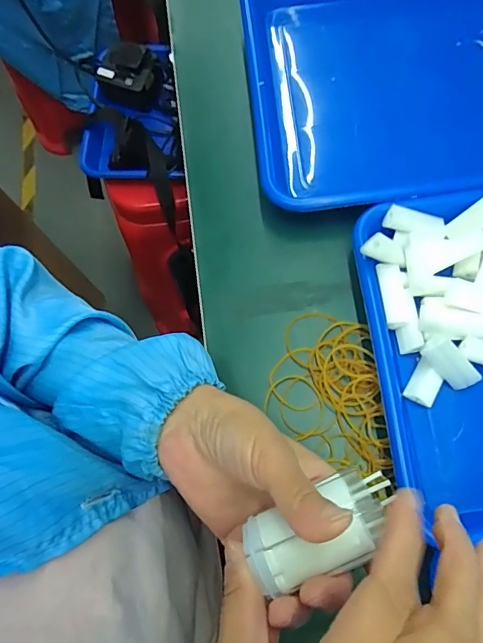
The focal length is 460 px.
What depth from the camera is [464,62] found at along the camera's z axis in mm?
418

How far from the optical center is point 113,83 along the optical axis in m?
0.754

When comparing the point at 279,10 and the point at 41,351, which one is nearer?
the point at 41,351

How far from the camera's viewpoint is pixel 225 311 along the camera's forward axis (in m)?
0.359

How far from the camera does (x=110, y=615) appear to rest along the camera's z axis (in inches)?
9.16

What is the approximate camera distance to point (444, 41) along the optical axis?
1.395 ft

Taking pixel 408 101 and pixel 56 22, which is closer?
pixel 408 101

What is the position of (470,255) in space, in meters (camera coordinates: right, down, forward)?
(0.168, -0.047, 0.326)

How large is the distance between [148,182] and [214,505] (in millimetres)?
579

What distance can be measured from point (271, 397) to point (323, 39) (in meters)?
0.334

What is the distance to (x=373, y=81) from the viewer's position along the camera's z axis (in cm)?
43.3

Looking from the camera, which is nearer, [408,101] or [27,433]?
[27,433]

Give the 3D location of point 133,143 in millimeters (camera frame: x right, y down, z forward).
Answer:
(-152, -251, 704)

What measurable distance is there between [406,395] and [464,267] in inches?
4.17

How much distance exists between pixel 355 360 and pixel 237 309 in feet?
0.325

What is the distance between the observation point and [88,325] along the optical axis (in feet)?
1.066

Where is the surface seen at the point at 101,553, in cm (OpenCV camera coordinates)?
(-7.4, 12.4, 23.9)

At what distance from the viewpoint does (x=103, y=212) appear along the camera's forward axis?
5.134 ft

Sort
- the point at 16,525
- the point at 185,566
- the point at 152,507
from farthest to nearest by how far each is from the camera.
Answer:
the point at 185,566 → the point at 152,507 → the point at 16,525

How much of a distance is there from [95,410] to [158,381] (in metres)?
0.046

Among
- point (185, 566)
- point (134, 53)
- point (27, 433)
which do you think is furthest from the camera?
point (134, 53)

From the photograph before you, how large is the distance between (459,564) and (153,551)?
207mm

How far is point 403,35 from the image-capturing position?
43.1 cm
